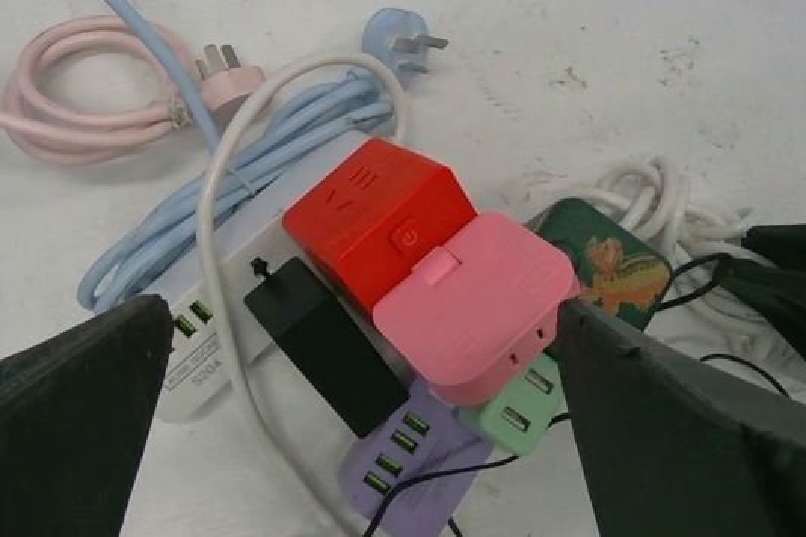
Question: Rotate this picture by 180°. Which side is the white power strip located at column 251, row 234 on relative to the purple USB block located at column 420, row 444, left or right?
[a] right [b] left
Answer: a

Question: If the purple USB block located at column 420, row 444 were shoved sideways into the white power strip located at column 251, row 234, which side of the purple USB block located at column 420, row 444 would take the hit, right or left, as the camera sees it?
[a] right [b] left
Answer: b

